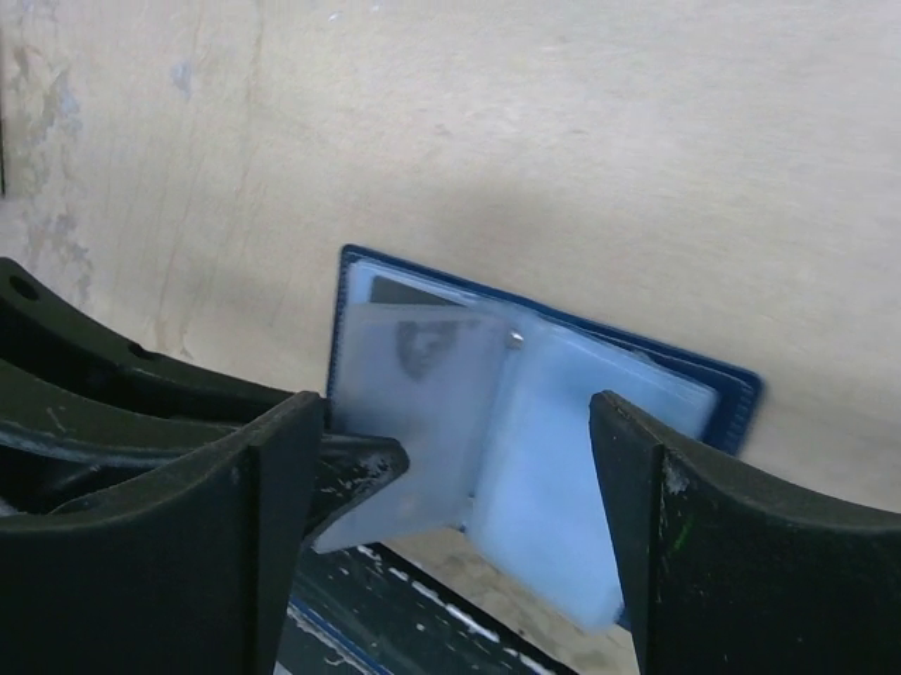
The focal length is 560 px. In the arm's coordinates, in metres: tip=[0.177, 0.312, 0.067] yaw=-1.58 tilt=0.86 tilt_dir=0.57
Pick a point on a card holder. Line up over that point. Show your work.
Card holder: at (458, 369)
Going straight down, the gripper lands at: (529, 368)
Gap right in the image ≈ -0.020 m
Gap up in the image ≈ 0.000 m
Image right, in the arm's axes = (cos(yaw), sin(yaw)) = (cos(-1.58), sin(-1.58)) = (-0.009, -1.000)
Image up, in the arm's axes = (-sin(yaw), cos(yaw)) = (1.000, -0.009)
Move = gap right · image right + gap up · image up = -0.020 · (-0.009, -1.000) + 0.000 · (1.000, -0.009) = (0.000, 0.020) m
Goal = tip + move = (0.177, 0.312) + (0.000, 0.020) = (0.177, 0.332) m
Distance to move = √(0.000² + 0.020²) = 0.02000 m
Lined up already (within 0.02 m)? 0.02000 ≥ 0.02, so no
